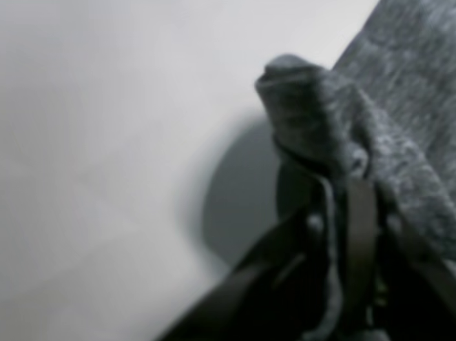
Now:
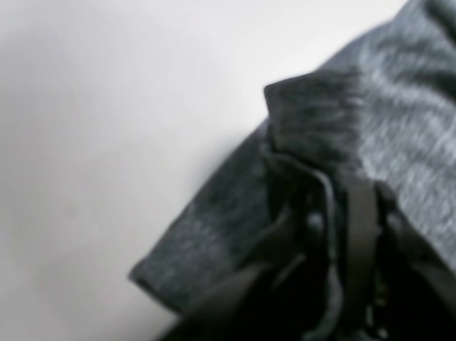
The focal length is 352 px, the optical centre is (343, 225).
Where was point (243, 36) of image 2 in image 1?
out of view
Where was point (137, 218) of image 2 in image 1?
[296, 26]
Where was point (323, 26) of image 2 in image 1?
out of view
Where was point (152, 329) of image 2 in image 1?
hidden
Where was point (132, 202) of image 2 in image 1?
[291, 12]
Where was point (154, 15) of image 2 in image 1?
out of view
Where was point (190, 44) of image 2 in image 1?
out of view
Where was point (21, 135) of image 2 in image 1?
out of view
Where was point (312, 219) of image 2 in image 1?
on the gripper
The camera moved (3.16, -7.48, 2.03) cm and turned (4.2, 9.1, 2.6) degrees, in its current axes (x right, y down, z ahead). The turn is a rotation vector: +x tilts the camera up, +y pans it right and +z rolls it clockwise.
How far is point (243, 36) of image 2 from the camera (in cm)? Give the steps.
Same point in image 1: out of view, so can't triangulate
Depth ≈ 17.0 cm
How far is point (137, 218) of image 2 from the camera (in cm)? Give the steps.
Same point in image 1: (296, 26)
Lens distortion: small
Corrected for the turn = (296, 26) rotated by (-4.2, -9.1, -2.6) degrees = (232, 56)
Shift in y = 56 − 218 = -162 px
Pixels from centre = 56 − 225 = -169 px
Depth = (focal length × move down − pixels from centre × move ahead) ÷ shift = (352 × (-7.48) − (-169) × 2.03) ÷ (-162) = (-2632.96 − (-343.07)) ÷ (-162) = -2289.89 ÷ (-162) = 14.1 cm
